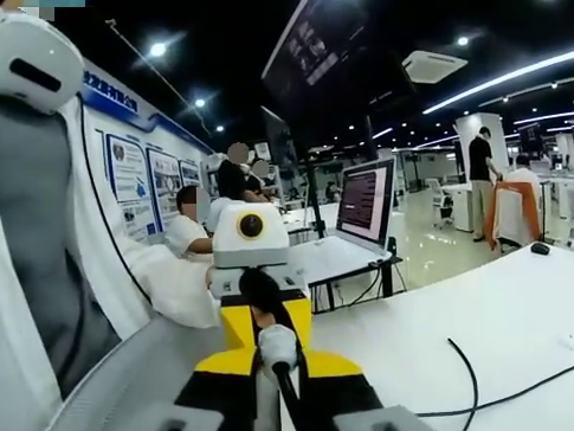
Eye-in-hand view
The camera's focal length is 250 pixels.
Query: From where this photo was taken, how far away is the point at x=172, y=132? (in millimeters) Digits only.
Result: 3095
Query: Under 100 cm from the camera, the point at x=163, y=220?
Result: No
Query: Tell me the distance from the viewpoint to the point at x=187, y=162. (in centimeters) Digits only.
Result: 355.9
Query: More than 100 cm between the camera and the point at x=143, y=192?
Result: Yes
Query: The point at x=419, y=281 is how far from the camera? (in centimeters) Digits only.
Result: 216.6
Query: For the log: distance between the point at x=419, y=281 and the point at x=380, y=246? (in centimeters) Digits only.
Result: 199.3
